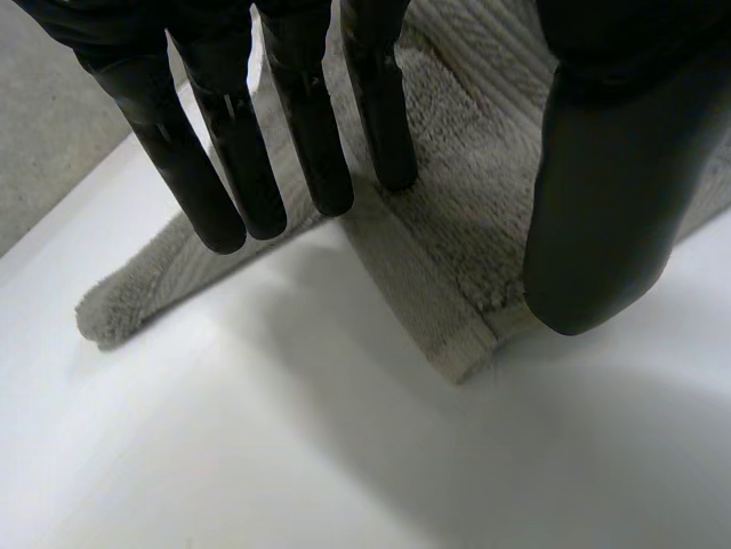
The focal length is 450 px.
Q1. Which of these two is further from the camera: the spot at pixel <312, 320>, the spot at pixel <33, 383>?
A1. The spot at pixel <33, 383>, I'd say.

Q2. Looking at this photo, what's the depth of the spot at pixel <208, 295>?
A2. Around 0.210 metres.

Q3. How much farther away does the spot at pixel <95, 198> sit than the spot at pixel <182, 368>?
A3. by 0.291 metres

Q4. So how far away from us is the spot at pixel <157, 456> in this picture?
A4. Roughly 0.163 metres.

Q5. How long would a straight line from the spot at pixel <33, 383> to the spot at pixel <95, 198> be?
A5. Straight line: 0.285 metres.

